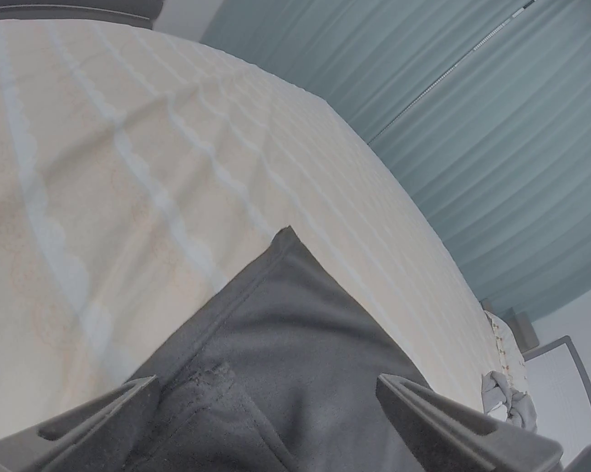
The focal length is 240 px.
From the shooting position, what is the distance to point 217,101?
1.020 feet

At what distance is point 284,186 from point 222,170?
0.276ft

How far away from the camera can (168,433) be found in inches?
2.76

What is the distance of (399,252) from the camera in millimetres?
448

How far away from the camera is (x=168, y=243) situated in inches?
5.32

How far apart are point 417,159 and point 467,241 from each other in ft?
1.990

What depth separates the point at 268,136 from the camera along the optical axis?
1.119 feet

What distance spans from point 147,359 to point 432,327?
0.430m

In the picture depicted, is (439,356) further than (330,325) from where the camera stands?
Yes

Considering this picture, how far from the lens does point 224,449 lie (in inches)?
3.07

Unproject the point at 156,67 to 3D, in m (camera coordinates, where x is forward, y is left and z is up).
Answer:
(0.271, 0.191, 0.253)

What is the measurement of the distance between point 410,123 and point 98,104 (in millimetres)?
1541

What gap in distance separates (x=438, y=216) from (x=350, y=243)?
1376 millimetres

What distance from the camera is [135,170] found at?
148 millimetres

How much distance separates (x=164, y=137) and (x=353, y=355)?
253 millimetres

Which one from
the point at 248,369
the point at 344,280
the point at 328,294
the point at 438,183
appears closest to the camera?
the point at 248,369

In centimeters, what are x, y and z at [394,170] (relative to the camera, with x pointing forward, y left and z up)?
(143.2, -61.7, 41.4)

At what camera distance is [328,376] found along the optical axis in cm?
14.8

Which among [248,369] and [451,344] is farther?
[451,344]

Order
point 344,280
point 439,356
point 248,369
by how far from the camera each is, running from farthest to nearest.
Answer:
point 439,356 > point 344,280 > point 248,369

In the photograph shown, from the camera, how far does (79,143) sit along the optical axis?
12.1 centimetres

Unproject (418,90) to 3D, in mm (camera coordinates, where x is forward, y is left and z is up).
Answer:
(1220, -733, 862)

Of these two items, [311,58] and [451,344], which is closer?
[451,344]
